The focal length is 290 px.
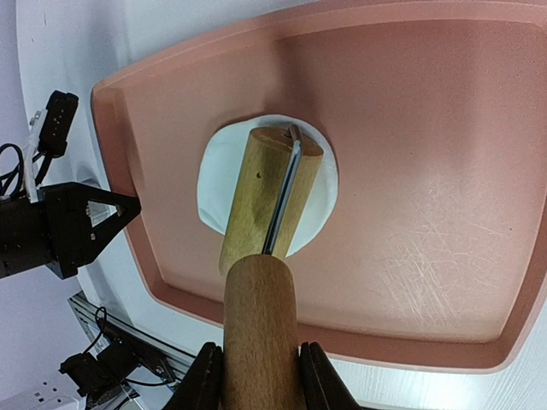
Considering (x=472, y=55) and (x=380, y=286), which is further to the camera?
(x=380, y=286)

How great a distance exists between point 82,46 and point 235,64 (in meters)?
0.208

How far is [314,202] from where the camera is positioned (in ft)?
0.605

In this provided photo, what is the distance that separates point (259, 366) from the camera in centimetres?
7.7

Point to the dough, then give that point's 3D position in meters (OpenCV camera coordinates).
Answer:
(220, 175), at (-0.033, -0.022, 0.208)

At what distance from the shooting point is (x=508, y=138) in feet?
0.394

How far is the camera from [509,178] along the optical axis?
126mm

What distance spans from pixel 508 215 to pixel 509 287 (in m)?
0.051

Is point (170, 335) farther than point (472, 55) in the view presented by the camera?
Yes

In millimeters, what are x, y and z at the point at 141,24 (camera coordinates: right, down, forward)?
(-108, -156, 204)

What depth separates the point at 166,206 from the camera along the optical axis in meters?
0.263

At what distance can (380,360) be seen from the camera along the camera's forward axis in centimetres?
19.0

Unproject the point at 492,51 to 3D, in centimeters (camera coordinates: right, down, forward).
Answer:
(12.0, -8.2, 11.0)

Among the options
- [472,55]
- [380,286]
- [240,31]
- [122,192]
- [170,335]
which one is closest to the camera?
[472,55]

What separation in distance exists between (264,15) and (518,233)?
199mm

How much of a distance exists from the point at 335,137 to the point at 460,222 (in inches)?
3.62

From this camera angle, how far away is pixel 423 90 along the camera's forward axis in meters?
0.135

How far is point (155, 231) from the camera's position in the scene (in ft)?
0.938
